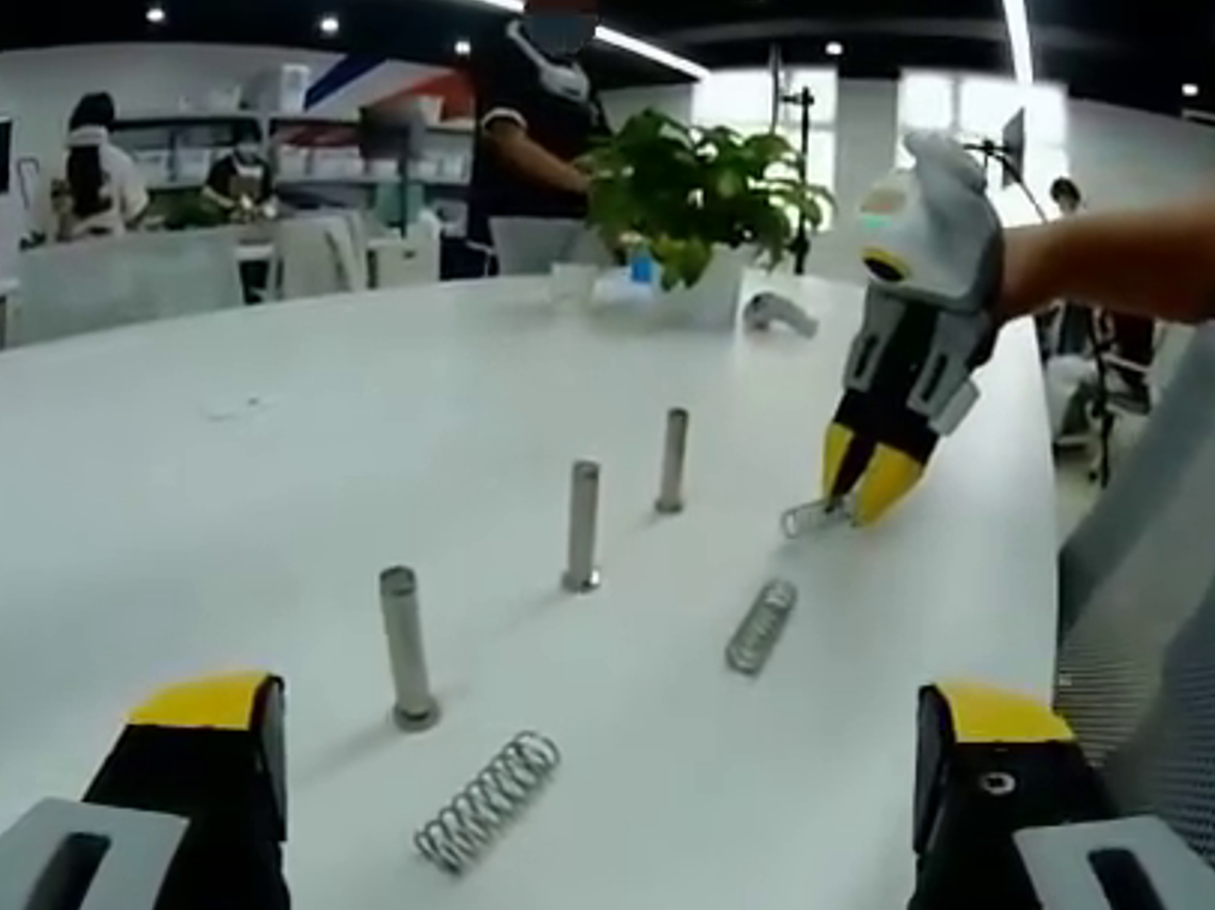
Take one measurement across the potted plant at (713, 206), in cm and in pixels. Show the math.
Physical span ≈ 30.5 cm
Edges: (632, 117), (767, 266)
Span in pixels = √((767 − 632)² + (266 − 117)²) = 201 px
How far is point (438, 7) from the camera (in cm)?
434.7
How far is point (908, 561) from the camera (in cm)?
30.6
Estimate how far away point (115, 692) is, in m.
0.160
